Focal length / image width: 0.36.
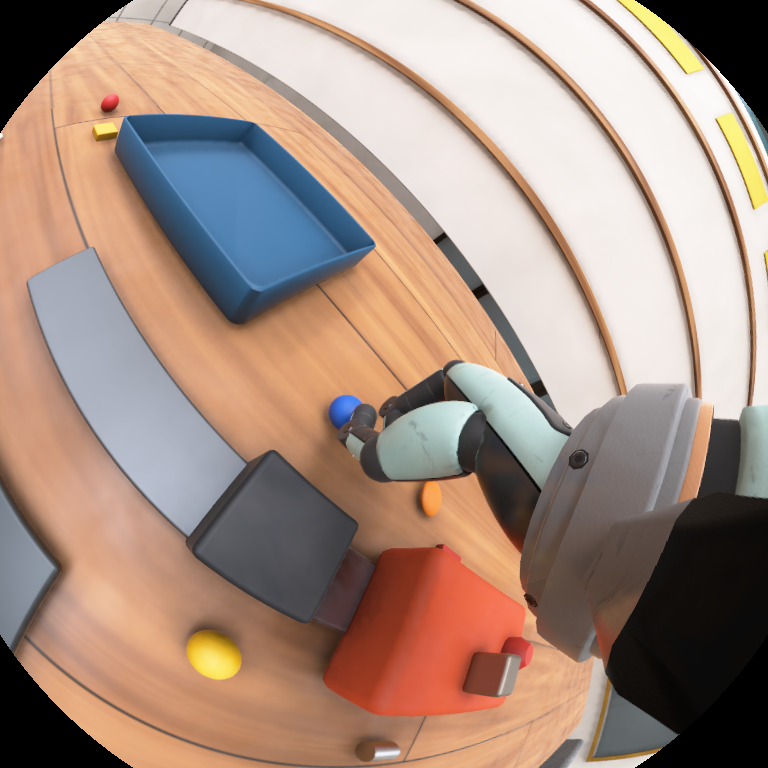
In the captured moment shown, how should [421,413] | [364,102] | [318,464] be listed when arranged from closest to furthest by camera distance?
[421,413] < [318,464] < [364,102]

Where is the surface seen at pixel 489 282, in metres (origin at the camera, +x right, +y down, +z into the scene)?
(0.288, -0.277, 0.682)

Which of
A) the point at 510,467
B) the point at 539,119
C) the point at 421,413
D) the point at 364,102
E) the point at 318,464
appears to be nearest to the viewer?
the point at 510,467

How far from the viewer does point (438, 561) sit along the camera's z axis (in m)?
0.11

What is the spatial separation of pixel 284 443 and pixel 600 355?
88.4 centimetres

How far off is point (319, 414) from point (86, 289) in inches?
5.80

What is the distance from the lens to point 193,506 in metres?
0.08

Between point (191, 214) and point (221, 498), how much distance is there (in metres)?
0.14

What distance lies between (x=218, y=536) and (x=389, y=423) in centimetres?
8.6

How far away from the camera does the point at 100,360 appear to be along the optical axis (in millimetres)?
70

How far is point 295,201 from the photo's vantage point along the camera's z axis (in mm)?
227

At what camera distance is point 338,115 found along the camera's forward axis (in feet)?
1.70

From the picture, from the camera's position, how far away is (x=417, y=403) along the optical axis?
0.421ft

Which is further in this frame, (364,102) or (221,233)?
(364,102)

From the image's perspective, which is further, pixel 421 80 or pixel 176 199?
pixel 421 80

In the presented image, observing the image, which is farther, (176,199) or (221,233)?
(221,233)

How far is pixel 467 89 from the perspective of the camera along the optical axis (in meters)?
0.38

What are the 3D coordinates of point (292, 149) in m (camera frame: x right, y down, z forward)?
(-0.134, -0.342, 0.286)

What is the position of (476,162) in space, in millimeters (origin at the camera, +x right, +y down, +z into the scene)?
(231, -554, 508)

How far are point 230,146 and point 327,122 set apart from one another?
2720 millimetres

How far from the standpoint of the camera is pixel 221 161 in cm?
17.0

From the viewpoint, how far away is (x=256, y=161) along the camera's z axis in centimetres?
20.8

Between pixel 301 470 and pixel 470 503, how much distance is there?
0.17m
